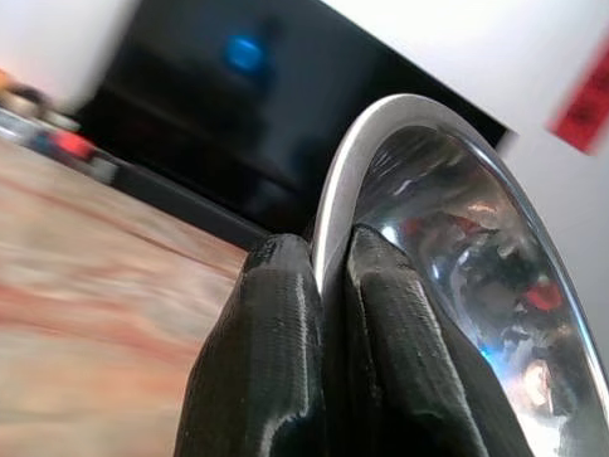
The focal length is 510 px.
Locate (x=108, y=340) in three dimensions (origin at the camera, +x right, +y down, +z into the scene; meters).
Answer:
(-0.159, 0.091, 0.412)

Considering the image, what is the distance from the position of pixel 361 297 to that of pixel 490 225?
4.91 inches

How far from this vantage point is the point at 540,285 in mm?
189

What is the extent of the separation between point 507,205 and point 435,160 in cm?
3.8

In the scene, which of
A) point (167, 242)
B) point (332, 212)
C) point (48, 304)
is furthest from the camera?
point (167, 242)

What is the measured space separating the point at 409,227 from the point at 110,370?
0.292 m

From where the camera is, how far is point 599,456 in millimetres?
178

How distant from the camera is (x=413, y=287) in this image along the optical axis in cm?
7.2

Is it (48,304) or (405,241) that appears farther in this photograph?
(48,304)

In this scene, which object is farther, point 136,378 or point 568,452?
point 136,378

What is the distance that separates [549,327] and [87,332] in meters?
0.342

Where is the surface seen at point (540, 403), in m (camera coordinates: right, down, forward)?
(0.085, 0.063, 0.189)

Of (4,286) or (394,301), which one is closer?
(394,301)

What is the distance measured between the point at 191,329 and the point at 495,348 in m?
0.375

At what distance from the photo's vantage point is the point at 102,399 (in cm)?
34.1

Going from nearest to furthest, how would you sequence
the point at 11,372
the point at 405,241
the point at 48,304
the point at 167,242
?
the point at 405,241, the point at 11,372, the point at 48,304, the point at 167,242

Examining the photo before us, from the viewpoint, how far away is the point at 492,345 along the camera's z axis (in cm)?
18.9

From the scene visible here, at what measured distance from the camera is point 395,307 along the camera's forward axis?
68 millimetres

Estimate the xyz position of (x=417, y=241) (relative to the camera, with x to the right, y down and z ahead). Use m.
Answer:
(0.038, 0.004, 0.173)

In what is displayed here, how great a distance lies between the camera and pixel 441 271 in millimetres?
181

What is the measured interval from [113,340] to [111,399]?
0.254 feet

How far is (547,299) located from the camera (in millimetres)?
190

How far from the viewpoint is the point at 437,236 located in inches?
6.98
